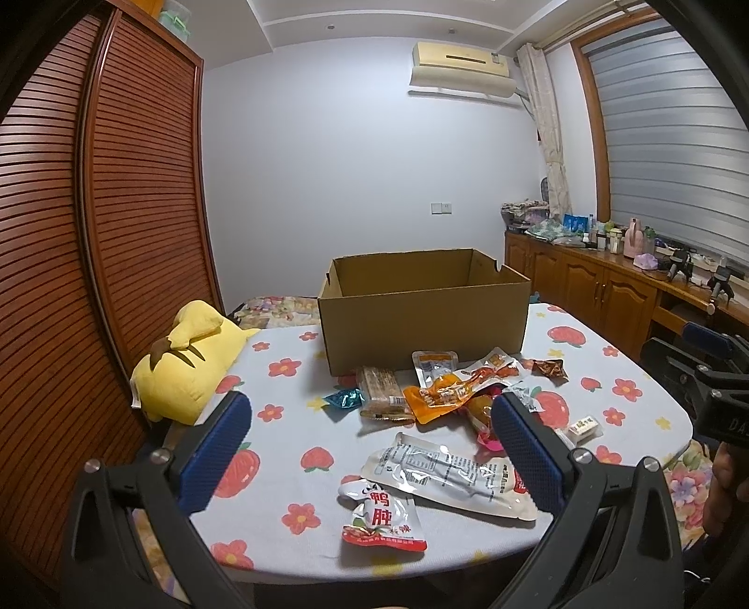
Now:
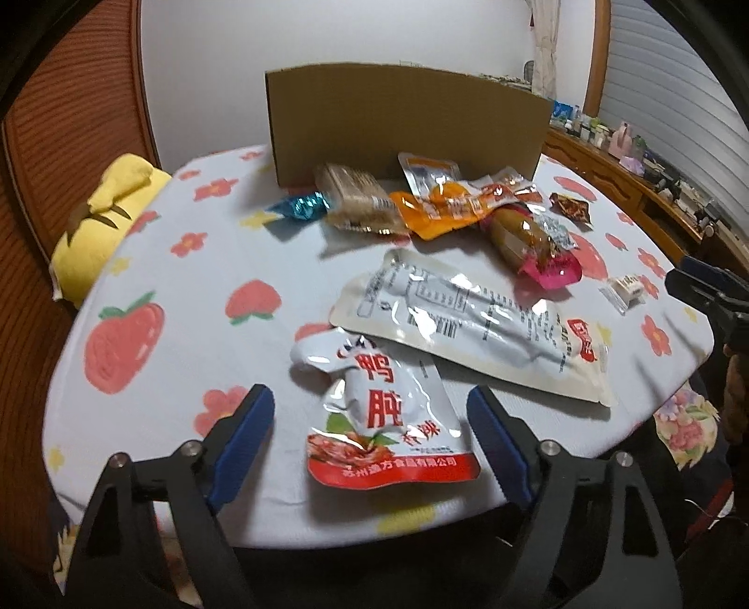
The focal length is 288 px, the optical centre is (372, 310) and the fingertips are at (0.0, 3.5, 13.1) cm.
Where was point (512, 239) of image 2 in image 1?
[476, 421]
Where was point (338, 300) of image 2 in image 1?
[365, 464]
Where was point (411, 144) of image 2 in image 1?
[424, 340]
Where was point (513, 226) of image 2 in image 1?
[477, 412]
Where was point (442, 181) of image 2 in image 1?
[442, 373]
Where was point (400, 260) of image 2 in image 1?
[402, 441]
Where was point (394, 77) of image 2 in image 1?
[407, 301]
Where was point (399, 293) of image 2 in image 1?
[397, 462]
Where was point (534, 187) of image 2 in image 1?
[513, 362]
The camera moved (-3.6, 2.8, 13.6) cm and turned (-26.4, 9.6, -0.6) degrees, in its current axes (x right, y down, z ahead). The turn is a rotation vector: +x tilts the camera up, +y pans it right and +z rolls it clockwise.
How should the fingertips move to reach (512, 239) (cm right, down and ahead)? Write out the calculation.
In image 1: (476, 421)
Lens distortion: large, but it mostly cancels out here
With the camera's turn undone = (476, 421) rotated by (26.4, -9.6, 0.6) degrees = (418, 282)
Shift in x = 418 − 512 = -94 px
Pixels from centre = 418 − 372 = 46 px
Depth = (focal length × move right − pixels from centre × move ahead) / shift = (288 × (-3.6) − 46 × 13.6) / (-94) = (-1036.8 − 625.6) / (-94) = -1662.4 / (-94) = 17.7 cm
Right of the camera ≈ 9.6 cm
Down from the camera ≈ -4.9 cm
Offset = (right, down, depth) − fingertips = (9.6, -4.9, 17.7) − (0.0, 3.5, 13.1) = (9.6, -8.4, 4.6) cm
If I closed now, would that point be between the fingertips? no
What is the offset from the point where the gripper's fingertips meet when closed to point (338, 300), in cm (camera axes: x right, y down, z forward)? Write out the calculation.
In image 1: (365, 464)
Lens distortion: large, but it mostly cancels out here
With the camera's turn undone = (365, 464) rotated by (26.4, -9.6, 0.6) degrees = (318, 319)
Shift in x = 318 − 338 = -20 px
Pixels from centre = 318 − 372 = -54 px
Depth = (focal length × move right − pixels from centre × move ahead) / shift = (288 × (-3.6) − (-54) × 13.6) / (-20) = (-1036.8 − (-734.4)) / (-20) = -302.4 / (-20) = 15.1 cm
Right of the camera = (x − centre x) × depth / focal length = (338 − 372) × 15.1 / 288 = -1.8 cm
Down from the camera = (y − centre y) × depth / focal length = (300 − 310) × 15.1 / 288 = -0.5 cm
Offset = (right, down, depth) − fingertips = (-1.8, -0.5, 15.1) − (0.0, 3.5, 13.1) = (-1.8, -4.0, 2.0) cm
If I closed now, would that point be between the fingertips? no
